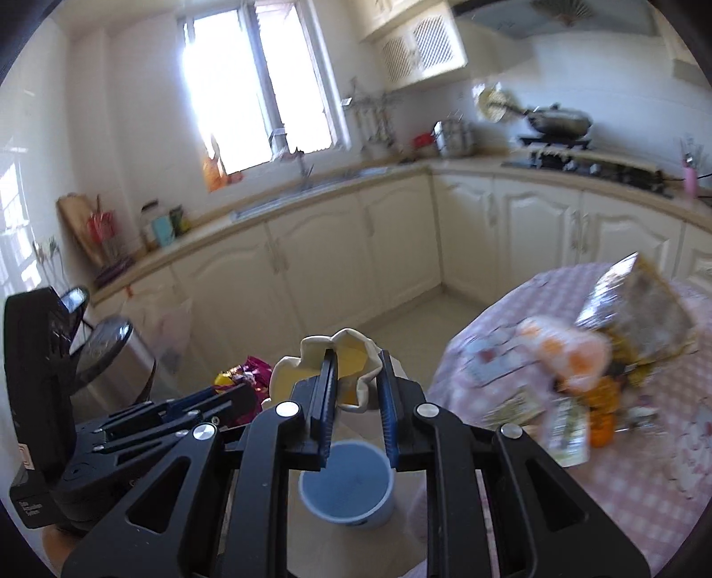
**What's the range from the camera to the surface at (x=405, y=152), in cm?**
Looks like 177.6 cm.

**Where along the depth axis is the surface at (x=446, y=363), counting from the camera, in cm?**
33.9 cm or so.

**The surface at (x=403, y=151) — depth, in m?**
It's roughly 1.769 m from the lens.

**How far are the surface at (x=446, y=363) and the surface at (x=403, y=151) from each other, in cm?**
180.8 cm

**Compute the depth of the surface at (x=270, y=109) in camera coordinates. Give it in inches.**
Its depth is about 54.6 in.

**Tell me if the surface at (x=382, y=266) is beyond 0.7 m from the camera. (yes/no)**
Yes

